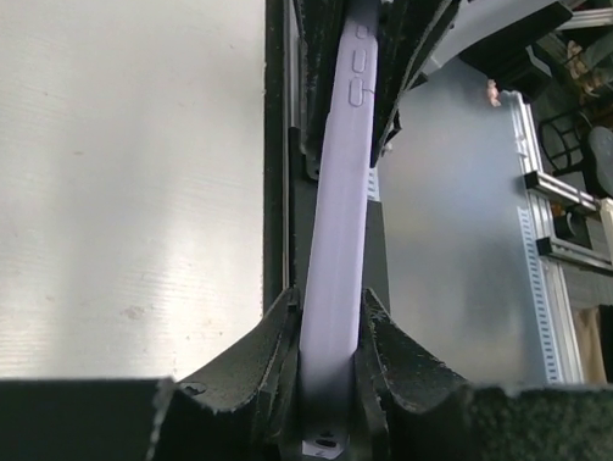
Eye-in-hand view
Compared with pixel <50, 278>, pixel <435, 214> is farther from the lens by 12 inches.
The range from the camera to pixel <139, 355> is 14 inches.
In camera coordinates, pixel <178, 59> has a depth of 18 inches.
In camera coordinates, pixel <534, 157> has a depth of 34 inches.
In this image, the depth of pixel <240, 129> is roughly 19 inches.
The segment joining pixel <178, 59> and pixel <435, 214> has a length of 15 inches.
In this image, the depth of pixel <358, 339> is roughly 4 inches.
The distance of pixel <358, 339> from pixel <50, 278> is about 12 inches.
